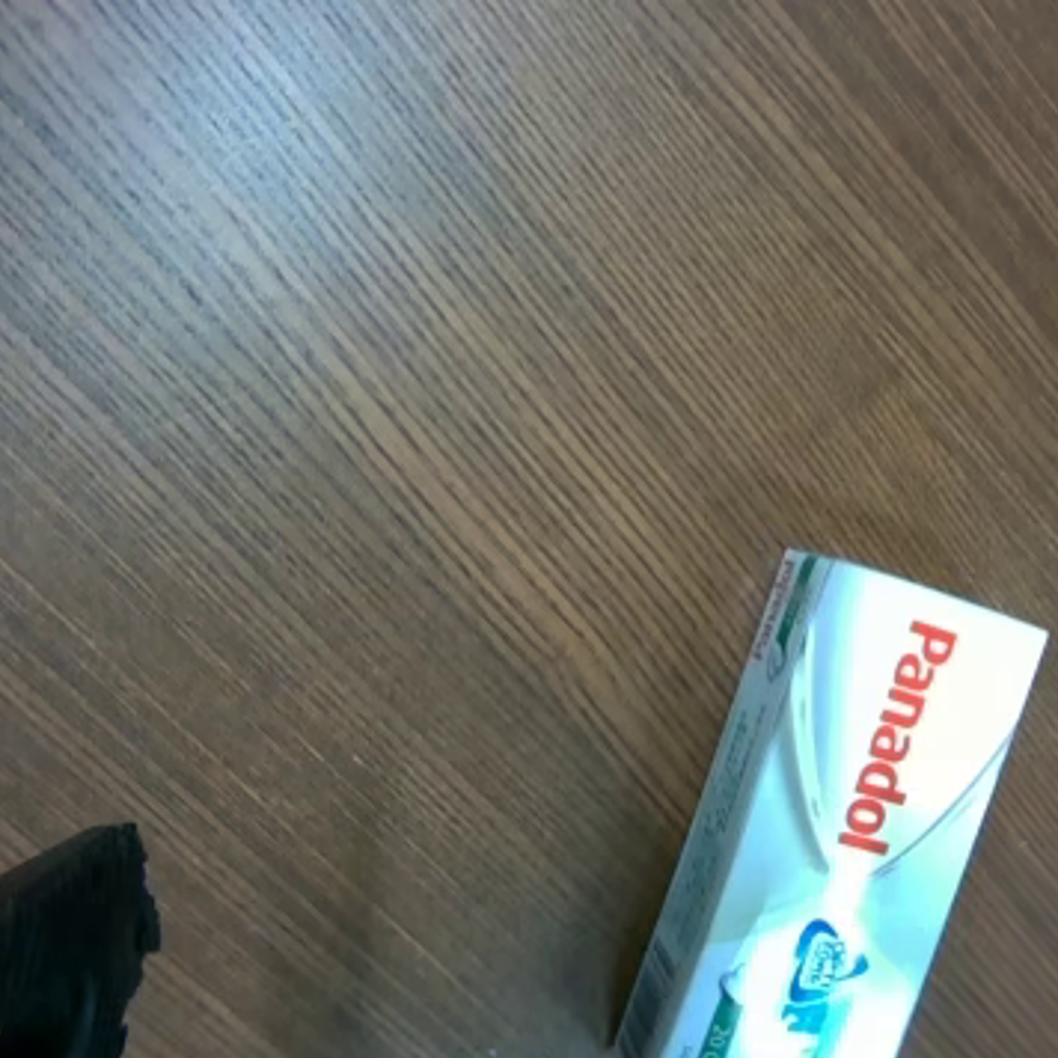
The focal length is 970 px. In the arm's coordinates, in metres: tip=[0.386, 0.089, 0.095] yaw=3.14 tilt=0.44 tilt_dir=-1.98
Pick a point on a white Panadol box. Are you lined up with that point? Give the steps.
White Panadol box: at (860, 809)
Going straight down, the gripper lands at: (518, 669)
Offset right in the image ≈ 0.065 m
Offset up in the image ≈ -0.025 m
Image right, in the arm's axes = (cos(yaw), sin(yaw)) = (cos(3.14), sin(3.14)) = (-1.000, 0.002)
Image up, in the arm's axes = (-sin(yaw), cos(yaw)) = (-0.002, -1.000)
Move = offset right × image right + offset up × image up = 0.065 × (-1.000, 0.002) + (-0.025) × (-0.002, -1.000) = (-0.065, 0.025) m
Target = tip + move = (0.386, 0.089) + (-0.065, 0.025) = (0.321, 0.114) m
Distance to move = √((-0.065)² + 0.025²) = 0.070 m
Lined up (within 0.02 m)? 0.070 ≥ 0.02, so no
